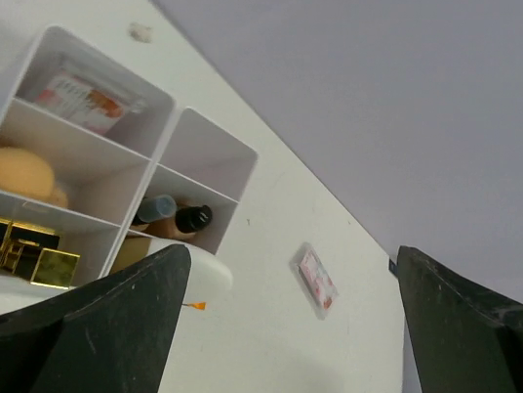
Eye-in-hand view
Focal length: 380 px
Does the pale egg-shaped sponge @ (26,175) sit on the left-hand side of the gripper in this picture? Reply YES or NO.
YES
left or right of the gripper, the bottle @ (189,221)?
Left
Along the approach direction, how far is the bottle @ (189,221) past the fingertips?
127 millimeters
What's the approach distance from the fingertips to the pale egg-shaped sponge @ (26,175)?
95 millimeters
